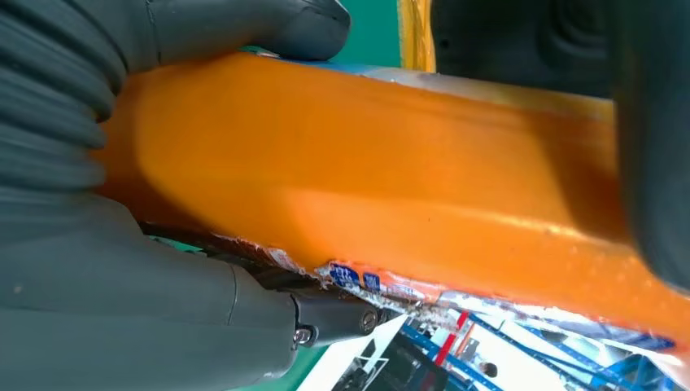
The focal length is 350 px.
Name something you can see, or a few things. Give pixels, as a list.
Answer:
- bottle [367, 179]

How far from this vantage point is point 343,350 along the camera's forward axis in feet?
2.562
